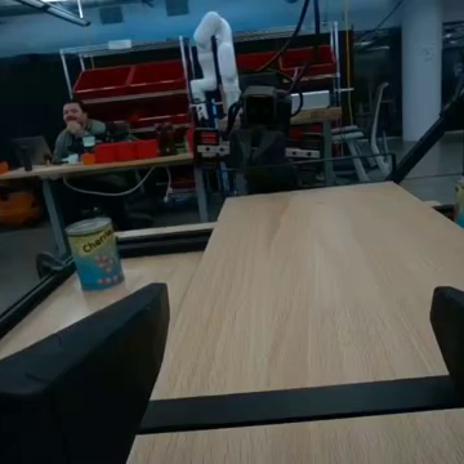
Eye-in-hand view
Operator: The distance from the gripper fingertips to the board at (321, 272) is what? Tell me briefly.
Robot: The board at (321, 272) sits 16.0 cm from the gripper's fingertips.
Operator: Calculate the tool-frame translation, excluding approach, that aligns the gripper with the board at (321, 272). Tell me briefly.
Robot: Move 2.1 cm right and 5.8 cm down.
